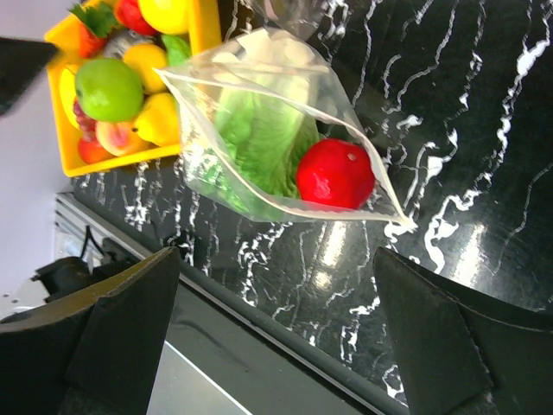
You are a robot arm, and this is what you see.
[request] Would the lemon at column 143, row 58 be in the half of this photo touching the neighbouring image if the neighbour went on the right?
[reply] No
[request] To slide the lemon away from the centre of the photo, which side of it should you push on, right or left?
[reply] Right
